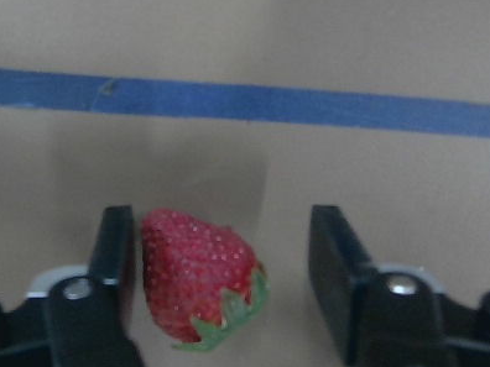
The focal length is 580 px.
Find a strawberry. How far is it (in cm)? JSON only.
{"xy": [206, 288], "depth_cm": 13.6}
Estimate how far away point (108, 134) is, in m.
0.150
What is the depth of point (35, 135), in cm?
14.9
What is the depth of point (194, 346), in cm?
14.1
